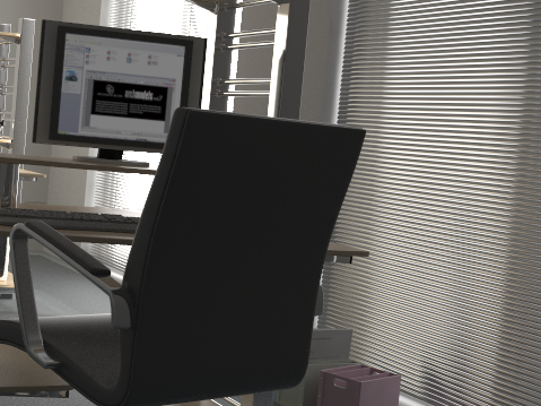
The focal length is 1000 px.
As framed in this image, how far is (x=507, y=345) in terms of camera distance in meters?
3.48

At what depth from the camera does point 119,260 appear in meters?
6.39

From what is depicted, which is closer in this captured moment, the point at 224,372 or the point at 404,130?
the point at 224,372

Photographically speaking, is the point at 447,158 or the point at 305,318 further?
the point at 447,158

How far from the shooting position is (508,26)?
11.6ft

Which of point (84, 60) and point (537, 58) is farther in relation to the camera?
point (537, 58)

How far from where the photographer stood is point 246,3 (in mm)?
3298

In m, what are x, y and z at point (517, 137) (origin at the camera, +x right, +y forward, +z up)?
(0.83, 3.49, 0.22)

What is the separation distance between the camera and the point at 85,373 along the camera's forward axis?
6.54 feet

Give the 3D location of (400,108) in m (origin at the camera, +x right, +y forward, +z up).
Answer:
(0.51, 4.04, 0.38)

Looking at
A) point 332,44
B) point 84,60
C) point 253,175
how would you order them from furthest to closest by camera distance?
point 332,44, point 84,60, point 253,175

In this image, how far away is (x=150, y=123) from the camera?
3099 millimetres

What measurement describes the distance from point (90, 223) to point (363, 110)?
1.94m

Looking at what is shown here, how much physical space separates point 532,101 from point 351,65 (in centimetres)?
106

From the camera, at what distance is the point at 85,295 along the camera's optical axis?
232 inches

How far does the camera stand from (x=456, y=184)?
12.3 feet

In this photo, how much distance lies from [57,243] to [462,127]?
210 cm

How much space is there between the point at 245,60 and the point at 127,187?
1.97 metres

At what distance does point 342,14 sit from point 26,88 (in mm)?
1972

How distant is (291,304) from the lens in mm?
2149

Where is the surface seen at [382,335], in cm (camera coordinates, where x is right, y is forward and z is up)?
(44, 406, -53)

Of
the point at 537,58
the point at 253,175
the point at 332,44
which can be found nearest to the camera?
the point at 253,175

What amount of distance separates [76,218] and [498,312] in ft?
5.32
